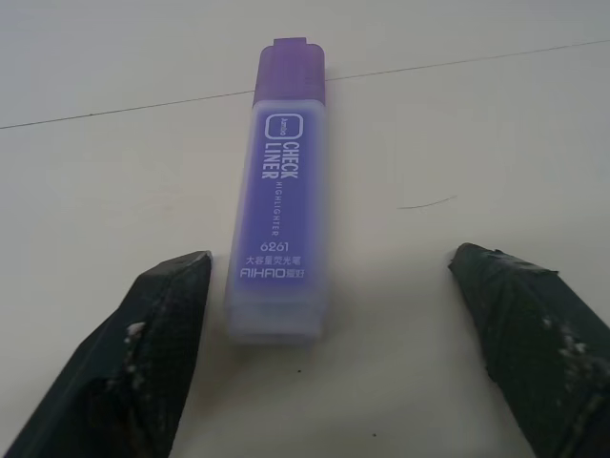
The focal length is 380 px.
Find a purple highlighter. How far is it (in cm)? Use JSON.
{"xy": [279, 186], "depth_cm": 9.8}
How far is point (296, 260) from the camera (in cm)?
8.6
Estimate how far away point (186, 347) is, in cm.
8.0
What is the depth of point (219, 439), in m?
0.081
